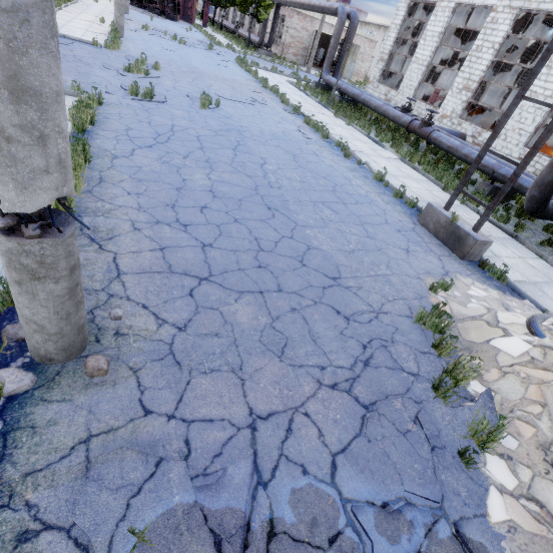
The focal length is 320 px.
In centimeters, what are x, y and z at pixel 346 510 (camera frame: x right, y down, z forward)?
(60, 202, 279)

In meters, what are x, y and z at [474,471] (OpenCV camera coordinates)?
(2.09, 2.06, 3.38)

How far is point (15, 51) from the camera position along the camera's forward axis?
70.8 inches

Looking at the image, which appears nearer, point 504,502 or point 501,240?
point 504,502

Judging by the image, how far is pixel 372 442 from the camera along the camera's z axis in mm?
3313

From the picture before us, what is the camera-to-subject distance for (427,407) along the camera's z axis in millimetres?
3825

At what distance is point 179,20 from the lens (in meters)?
43.8

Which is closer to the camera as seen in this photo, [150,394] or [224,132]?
[150,394]

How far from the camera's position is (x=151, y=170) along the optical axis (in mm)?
6758

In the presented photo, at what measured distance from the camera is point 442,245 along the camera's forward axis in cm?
787

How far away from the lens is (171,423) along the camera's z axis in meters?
2.96

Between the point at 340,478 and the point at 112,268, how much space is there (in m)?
3.62

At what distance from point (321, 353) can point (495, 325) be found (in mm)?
3076

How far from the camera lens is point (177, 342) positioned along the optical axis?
365 centimetres

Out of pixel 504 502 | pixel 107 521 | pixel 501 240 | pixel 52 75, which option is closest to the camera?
pixel 52 75

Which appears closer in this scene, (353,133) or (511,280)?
(511,280)

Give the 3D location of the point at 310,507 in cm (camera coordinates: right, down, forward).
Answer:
(29, 196, 273)

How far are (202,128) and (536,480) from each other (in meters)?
10.6

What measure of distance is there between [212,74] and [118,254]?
17.3 metres

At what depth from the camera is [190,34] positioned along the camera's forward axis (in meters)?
32.5

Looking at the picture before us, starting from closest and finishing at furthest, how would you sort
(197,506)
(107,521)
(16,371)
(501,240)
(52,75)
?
(52,75) < (107,521) < (197,506) < (16,371) < (501,240)

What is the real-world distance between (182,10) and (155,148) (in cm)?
5030

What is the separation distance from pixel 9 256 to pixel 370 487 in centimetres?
356
